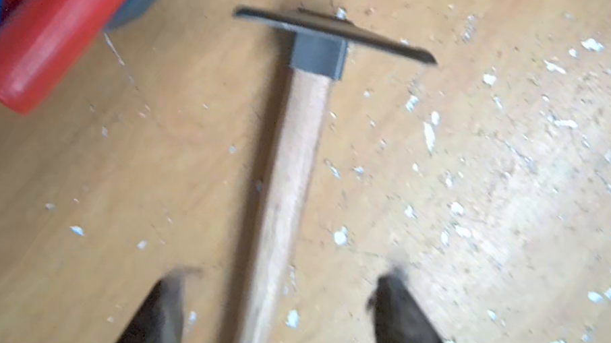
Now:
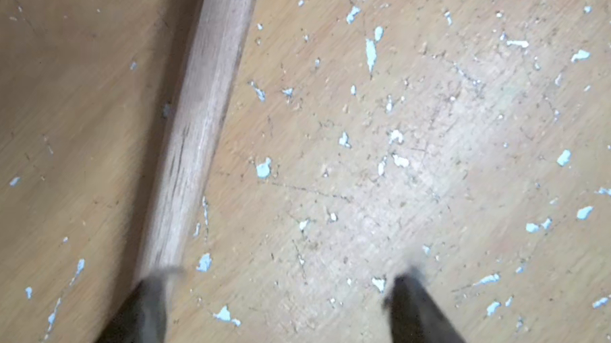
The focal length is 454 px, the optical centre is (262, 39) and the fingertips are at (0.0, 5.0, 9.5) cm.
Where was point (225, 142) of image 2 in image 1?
[308, 213]
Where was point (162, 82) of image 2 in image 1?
[255, 163]
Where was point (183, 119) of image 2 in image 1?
[274, 196]
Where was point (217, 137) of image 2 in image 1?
[302, 210]
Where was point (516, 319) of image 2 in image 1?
out of view
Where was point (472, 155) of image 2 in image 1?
[530, 226]
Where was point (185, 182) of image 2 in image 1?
[277, 248]
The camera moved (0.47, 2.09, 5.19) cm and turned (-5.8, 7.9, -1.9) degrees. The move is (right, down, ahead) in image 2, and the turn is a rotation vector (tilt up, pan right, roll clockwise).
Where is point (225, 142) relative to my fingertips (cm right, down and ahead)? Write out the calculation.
In image 1: (308, 213)
Lens distortion: small, but non-square pixels can throw off triangulation
Estimated depth ~ 21.7 cm
Right of the camera ~ -1.8 cm
Down from the camera ~ 4.6 cm
From the fingertips = (right, down, depth) - fingertips = (-1.8, 4.6, 21.7) - (0.0, 5.0, 9.5) = (-1.8, -0.4, 12.2) cm
Would the fingertips close on that exact spot? no
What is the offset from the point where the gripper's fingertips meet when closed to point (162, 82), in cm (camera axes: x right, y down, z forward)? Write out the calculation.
In image 1: (255, 163)
Lens distortion: small, but non-square pixels can throw off triangulation
Estimated depth ~ 21.3 cm
Right of the camera = (x - centre x) * depth / focal length = (162 - 262) * 21.3 / 454 = -4.7 cm
Down from the camera = (y - centre y) * depth / focal length = (82 - 39) * 21.3 / 454 = 2.0 cm
From the fingertips = (right, down, depth) - fingertips = (-4.7, 2.0, 21.3) - (0.0, 5.0, 9.5) = (-4.7, -3.0, 11.8) cm
Would the fingertips close on that exact spot? no
